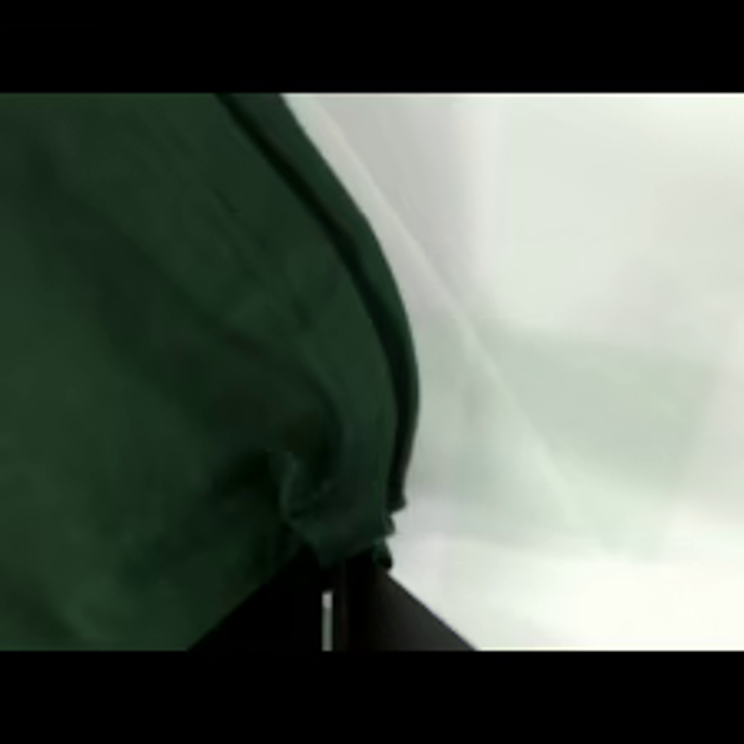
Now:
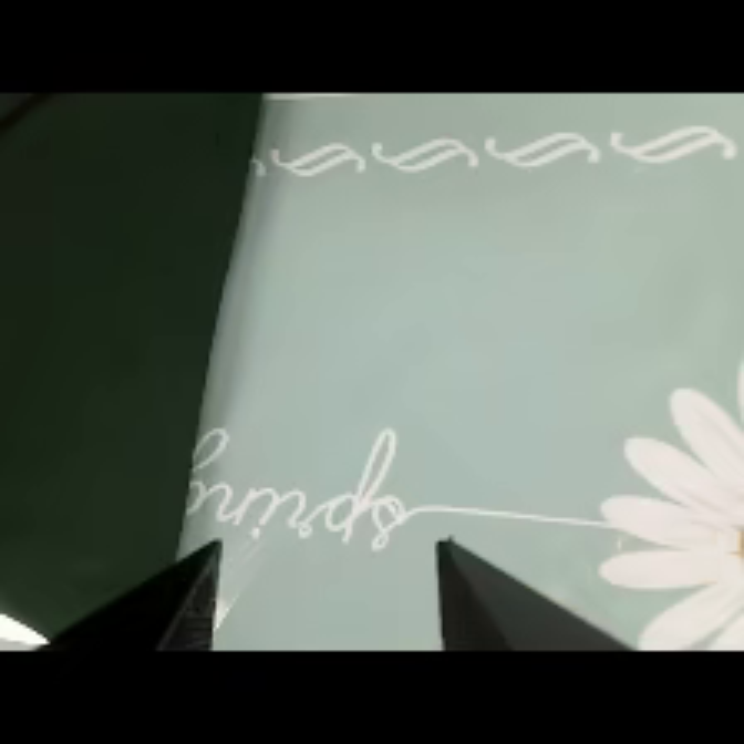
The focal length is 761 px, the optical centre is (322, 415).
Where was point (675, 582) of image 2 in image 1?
out of view
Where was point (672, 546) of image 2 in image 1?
out of view
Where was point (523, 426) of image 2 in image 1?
out of view
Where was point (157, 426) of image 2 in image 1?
out of view
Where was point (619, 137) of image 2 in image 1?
out of view
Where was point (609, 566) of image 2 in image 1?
out of view
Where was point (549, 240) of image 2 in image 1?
out of view
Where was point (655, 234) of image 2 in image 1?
out of view
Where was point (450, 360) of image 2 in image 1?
out of view
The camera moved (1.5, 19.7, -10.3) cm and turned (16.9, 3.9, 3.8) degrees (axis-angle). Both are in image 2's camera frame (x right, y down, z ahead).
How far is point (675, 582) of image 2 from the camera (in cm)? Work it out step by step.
Same point in image 1: out of view, so can't triangulate
Estimated depth: about 24.4 cm
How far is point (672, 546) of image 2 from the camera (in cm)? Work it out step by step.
Same point in image 1: out of view, so can't triangulate
Estimated depth: about 24.2 cm
